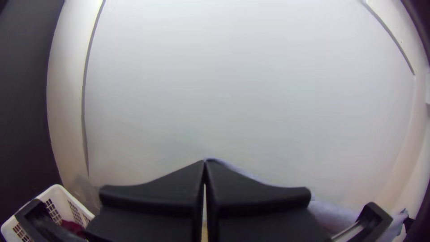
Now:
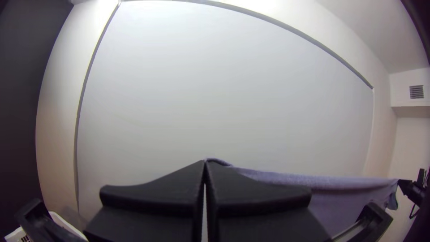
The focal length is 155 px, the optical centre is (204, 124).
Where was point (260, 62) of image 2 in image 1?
out of view
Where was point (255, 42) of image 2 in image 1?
out of view
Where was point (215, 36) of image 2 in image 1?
out of view
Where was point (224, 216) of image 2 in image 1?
on the gripper
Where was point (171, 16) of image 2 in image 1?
out of view
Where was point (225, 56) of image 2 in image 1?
out of view
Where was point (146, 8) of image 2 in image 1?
out of view
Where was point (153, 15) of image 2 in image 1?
out of view
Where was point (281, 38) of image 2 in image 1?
out of view
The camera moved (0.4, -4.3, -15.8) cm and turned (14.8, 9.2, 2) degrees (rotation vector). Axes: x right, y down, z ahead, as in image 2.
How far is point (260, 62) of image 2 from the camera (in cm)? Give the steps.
In image 1: out of view, so can't triangulate
Depth by eye ≈ 39.5 cm
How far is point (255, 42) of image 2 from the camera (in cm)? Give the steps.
In image 1: out of view, so can't triangulate
Depth by eye ≈ 39.4 cm
